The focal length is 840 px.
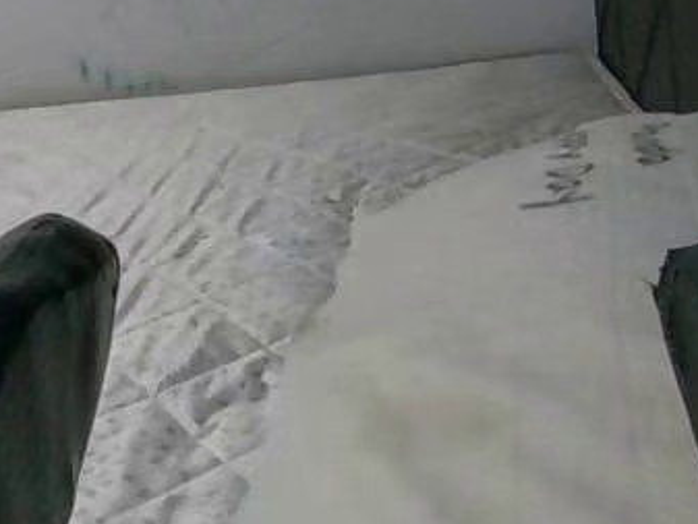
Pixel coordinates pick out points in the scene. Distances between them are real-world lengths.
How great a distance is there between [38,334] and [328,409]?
19.9 centimetres

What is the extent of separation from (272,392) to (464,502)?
0.366m

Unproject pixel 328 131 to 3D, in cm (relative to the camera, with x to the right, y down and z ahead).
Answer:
(-2.8, -17.4, 112.0)

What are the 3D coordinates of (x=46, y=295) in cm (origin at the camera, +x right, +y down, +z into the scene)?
(-2.9, 0.3, 7.9)

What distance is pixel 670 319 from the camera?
107 millimetres

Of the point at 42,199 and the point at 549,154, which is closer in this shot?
the point at 549,154

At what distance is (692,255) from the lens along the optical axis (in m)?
0.103

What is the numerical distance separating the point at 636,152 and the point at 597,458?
0.758ft

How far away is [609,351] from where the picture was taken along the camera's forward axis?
0.944ft

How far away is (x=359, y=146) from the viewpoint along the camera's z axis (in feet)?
3.436

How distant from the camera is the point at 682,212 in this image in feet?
1.215

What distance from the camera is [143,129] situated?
49.14 inches

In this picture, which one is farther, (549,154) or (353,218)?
(353,218)

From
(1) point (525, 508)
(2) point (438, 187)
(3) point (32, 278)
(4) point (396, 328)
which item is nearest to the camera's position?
(3) point (32, 278)

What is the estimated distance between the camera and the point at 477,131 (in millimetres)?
1035

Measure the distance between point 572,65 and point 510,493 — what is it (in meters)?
1.101

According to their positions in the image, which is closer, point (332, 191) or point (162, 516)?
point (162, 516)

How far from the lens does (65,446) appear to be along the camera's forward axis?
0.086 meters

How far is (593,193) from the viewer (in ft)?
1.269

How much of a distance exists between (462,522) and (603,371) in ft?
0.266

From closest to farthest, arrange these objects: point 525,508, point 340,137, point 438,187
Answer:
point 525,508, point 438,187, point 340,137

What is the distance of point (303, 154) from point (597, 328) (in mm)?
773

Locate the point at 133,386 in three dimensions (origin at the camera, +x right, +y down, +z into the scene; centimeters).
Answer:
(-15.6, 8.9, 61.2)
